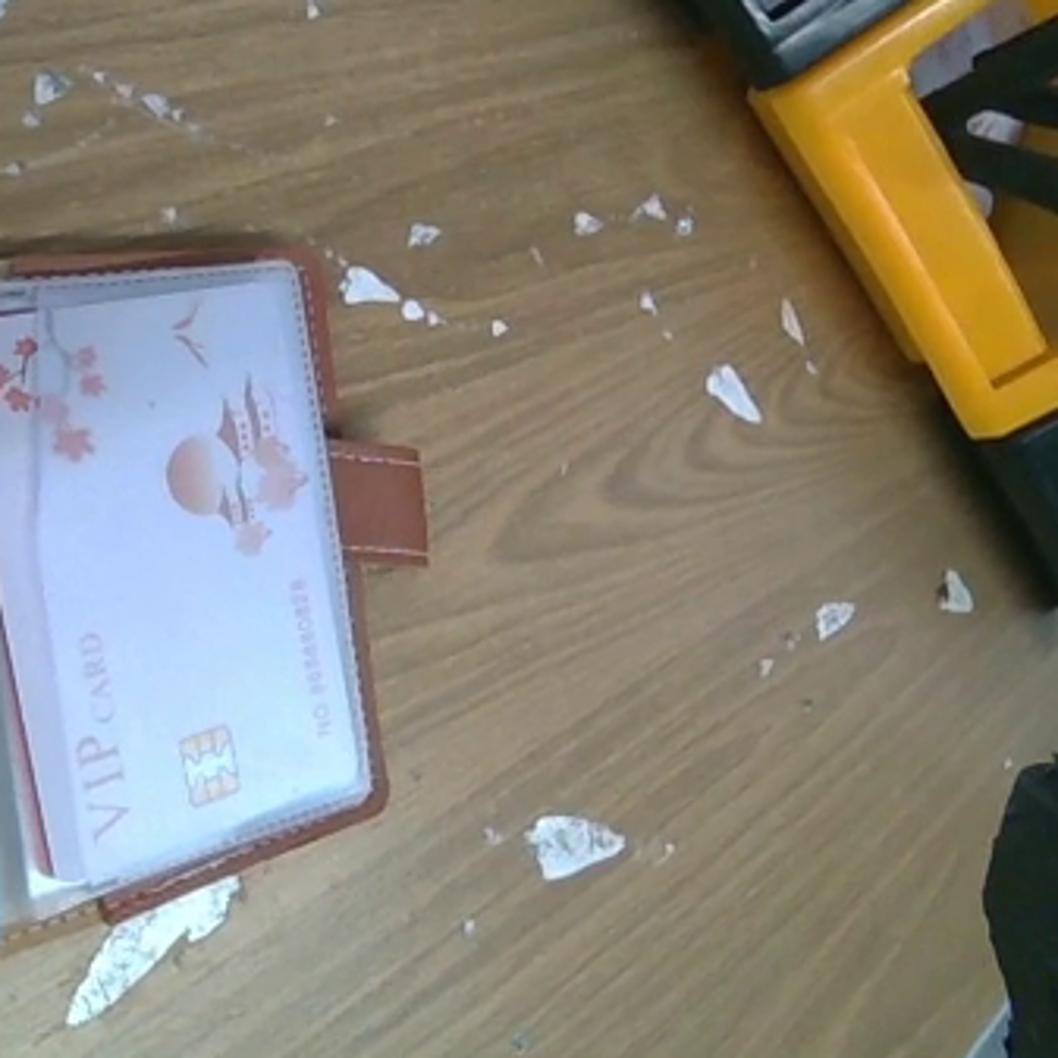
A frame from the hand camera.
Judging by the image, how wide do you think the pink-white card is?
5.7 centimeters

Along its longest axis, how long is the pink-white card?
9.2 centimeters

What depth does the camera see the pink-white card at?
19.3 centimeters

